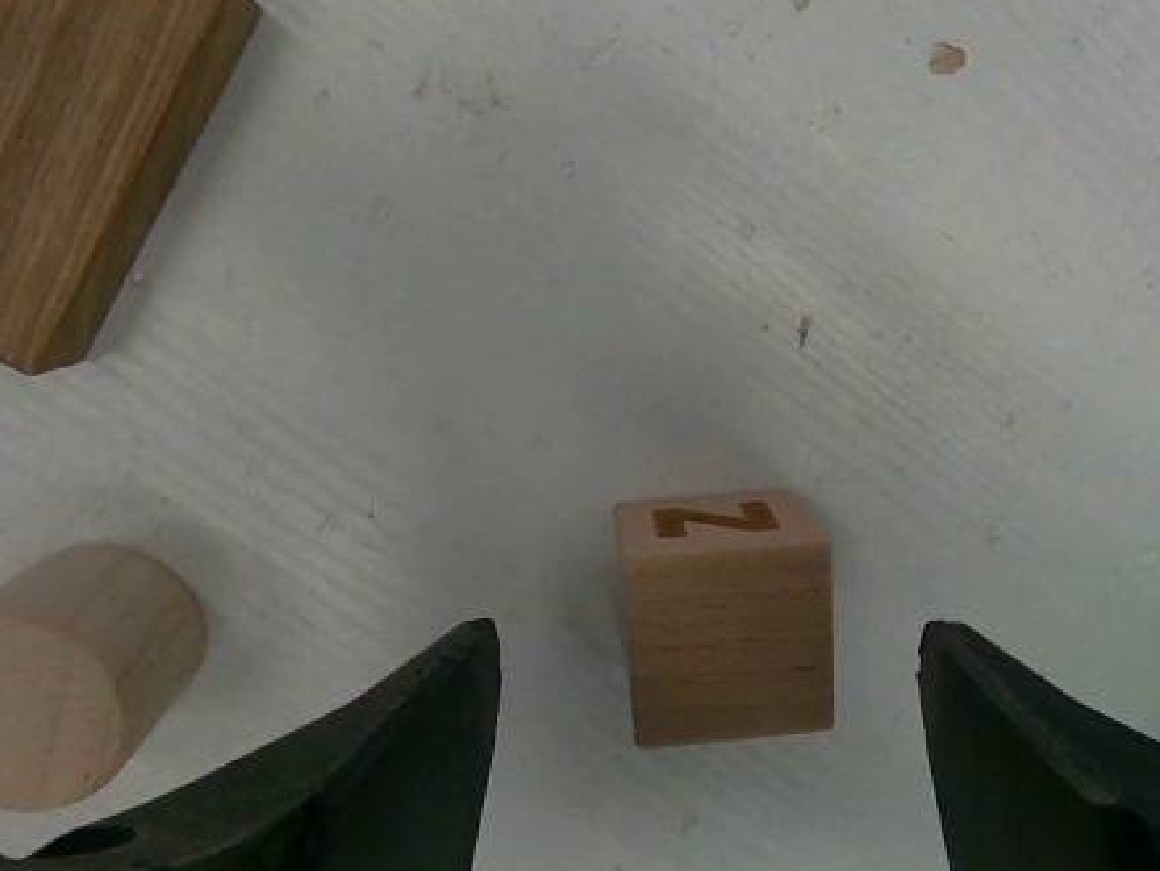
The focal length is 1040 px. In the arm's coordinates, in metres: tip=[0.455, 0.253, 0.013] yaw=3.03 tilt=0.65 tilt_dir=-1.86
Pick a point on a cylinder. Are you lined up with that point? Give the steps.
Cylinder: at (30, 698)
Spot straight below the gripper: (716, 616)
Gap right in the picture ≈ -0.093 m
Gap up in the picture ≈ -0.006 m
Picture right, in the arm's axes = (cos(yaw), sin(yaw)) = (cos(3.03), sin(3.03)) = (-0.994, 0.111)
Picture up, in the arm's axes = (-sin(yaw), cos(yaw)) = (-0.111, -0.994)
Move = gap right × picture right + gap up × picture up = -0.093 × (-0.994, 0.111) + (-0.006) × (-0.111, -0.994) = (0.093, -0.004) m
New position = tip + move = (0.455, 0.253) + (0.093, -0.004) = (0.548, 0.249) m
Length of the move = √(0.093² + (-0.004)²) = 0.093 m
Lined up (within 0.02 m)? 0.093 ≥ 0.02, so no
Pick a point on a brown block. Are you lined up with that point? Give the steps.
Brown block: at (69, 56)
Spot straight below the gripper: (716, 616)
Gap right in the picture ≈ -0.082 m
Gap up in the picture ≈ 0.075 m
Picture right, in the arm's axes = (cos(yaw), sin(yaw)) = (cos(3.03), sin(3.03)) = (-0.994, 0.111)
Picture up, in the arm's axes = (-sin(yaw), cos(yaw)) = (-0.111, -0.994)
Move = gap right × picture right + gap up × picture up = -0.082 × (-0.994, 0.111) + 0.075 × (-0.111, -0.994) = (0.073, -0.084) m
New position = tip + move = (0.455, 0.253) + (0.073, -0.084) = (0.528, 0.169) m
Length of the move = √(0.073² + (-0.084)²) = 0.111 m
Lined up (within 0.02 m)? 0.111 ≥ 0.02, so no
